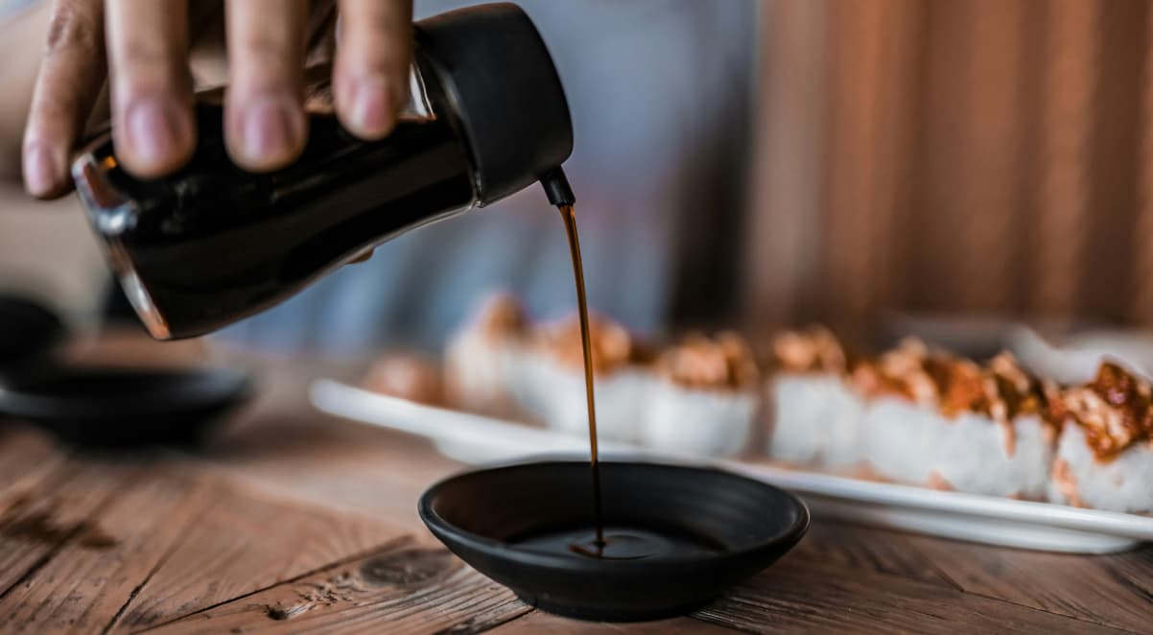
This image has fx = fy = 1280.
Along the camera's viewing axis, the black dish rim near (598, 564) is 29.4 cm out.
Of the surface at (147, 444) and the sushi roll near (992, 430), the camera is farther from the surface at (147, 444).
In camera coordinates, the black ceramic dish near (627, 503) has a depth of 36.5 cm.
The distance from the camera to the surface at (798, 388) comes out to 46.4 cm.
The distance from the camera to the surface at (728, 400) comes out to 45.9 cm.
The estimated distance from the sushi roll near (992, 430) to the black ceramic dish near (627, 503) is 11.4 cm.
